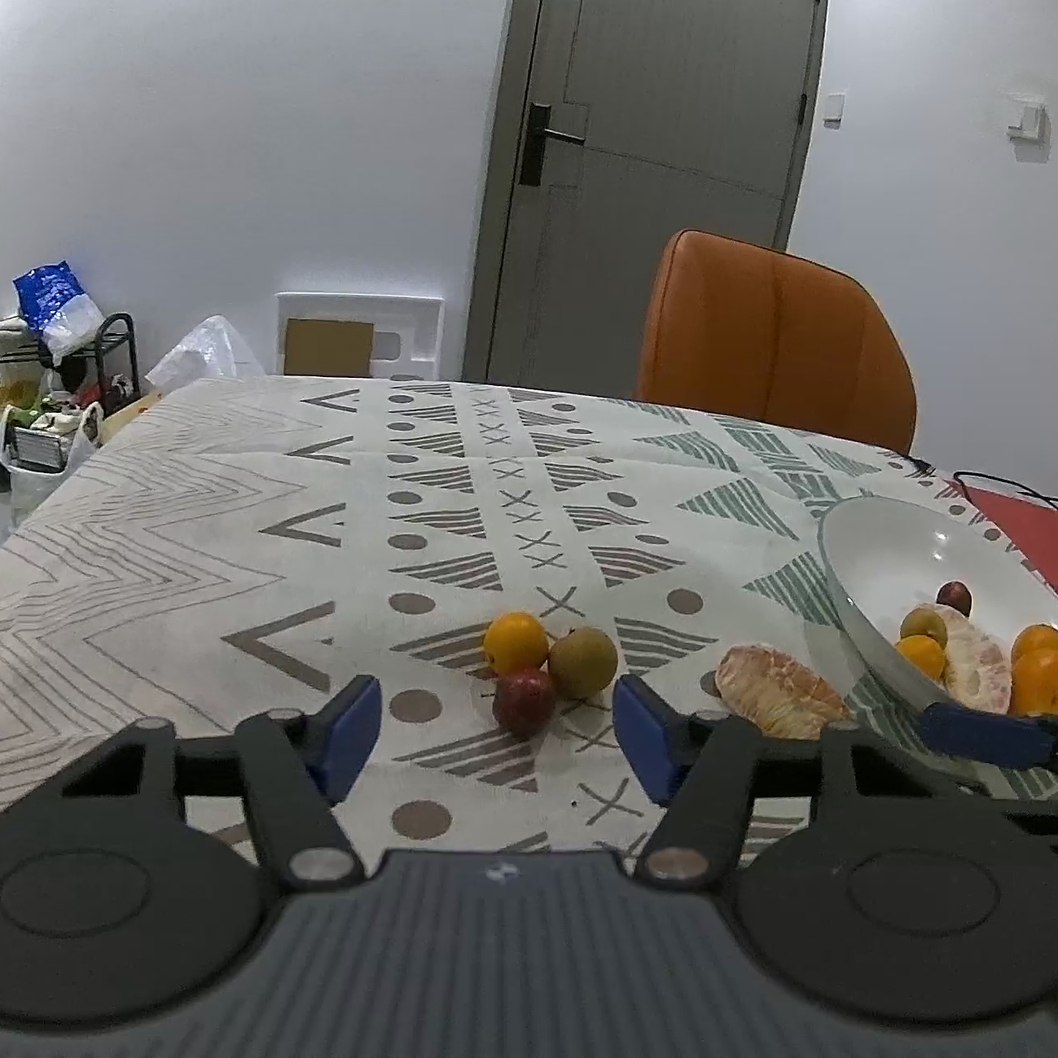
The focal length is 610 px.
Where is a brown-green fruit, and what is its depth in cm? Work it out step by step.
Pixel: (584, 664)
Edge pixels: (569, 631), (597, 694)
Size in the image = √((597 − 569)² + (694 − 631)²) = 69 px
Real size ≈ 2.6 cm
Depth = focal length × real size / size in the image = 610 × 2.6 / 69 = 23.0 cm
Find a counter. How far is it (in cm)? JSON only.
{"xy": [181, 554], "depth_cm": 25.5}
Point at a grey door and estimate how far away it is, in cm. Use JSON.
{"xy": [661, 163], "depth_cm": 135.1}
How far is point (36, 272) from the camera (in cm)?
118.2
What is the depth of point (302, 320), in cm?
148.4
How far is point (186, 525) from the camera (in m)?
0.28
